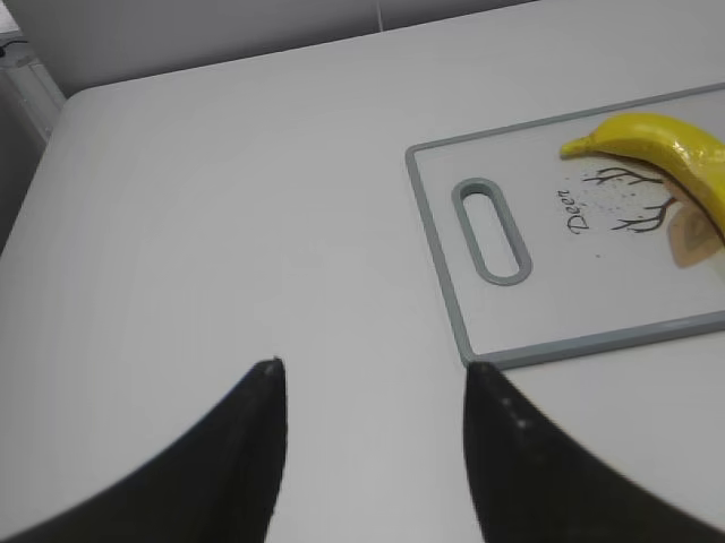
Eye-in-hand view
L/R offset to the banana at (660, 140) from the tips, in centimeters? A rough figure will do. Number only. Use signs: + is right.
22
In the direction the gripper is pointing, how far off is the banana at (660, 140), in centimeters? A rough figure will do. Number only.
32
